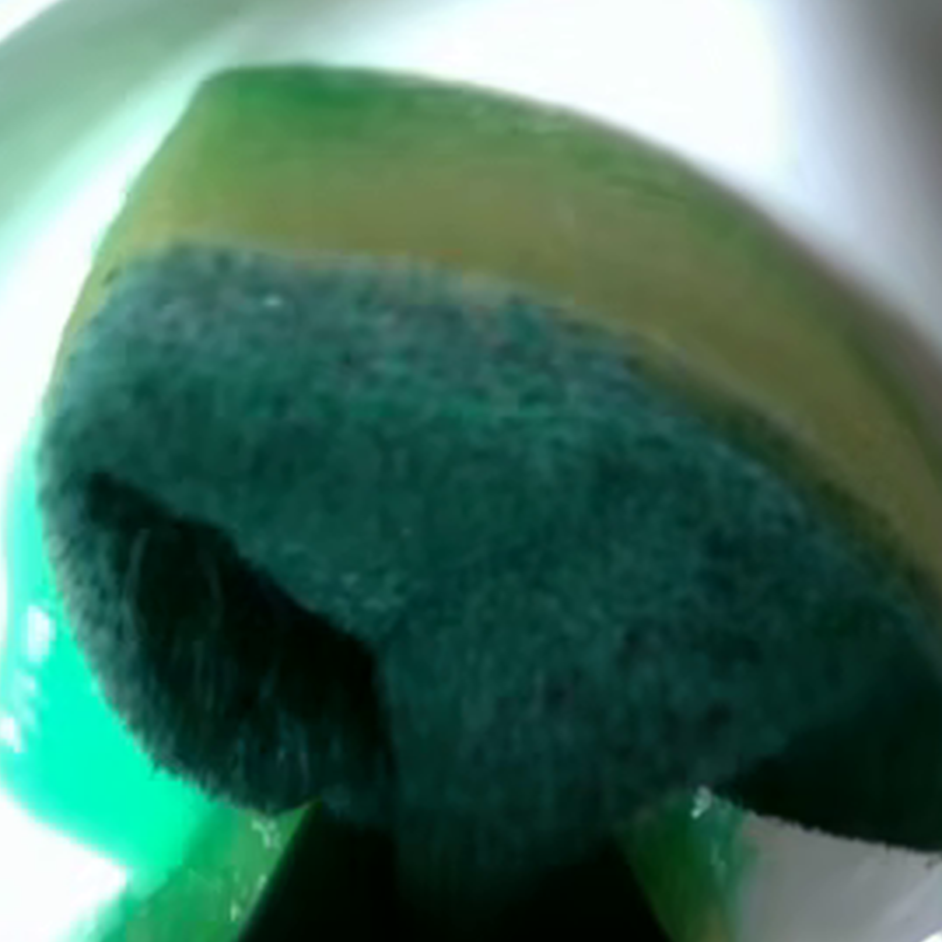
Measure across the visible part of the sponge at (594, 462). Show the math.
Physical span ≈ 4.8 cm
Endpoints: (396, 840), (732, 202)
Span in the image = sqrt((732 - 396)^2 + (840 - 202)^2) = 721 px
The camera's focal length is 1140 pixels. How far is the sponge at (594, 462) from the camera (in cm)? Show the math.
Depth = focal length * physical span / span in the image = 1140 * 4.8 / 721 = 7.6 cm
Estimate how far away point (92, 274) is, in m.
0.078
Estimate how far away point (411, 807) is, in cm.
7.3
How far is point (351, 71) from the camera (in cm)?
7.3
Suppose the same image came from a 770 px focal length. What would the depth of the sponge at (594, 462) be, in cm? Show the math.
Depth = focal length * physical span / span in the image = 770 * 4.8 / 721 = 5.1 cm
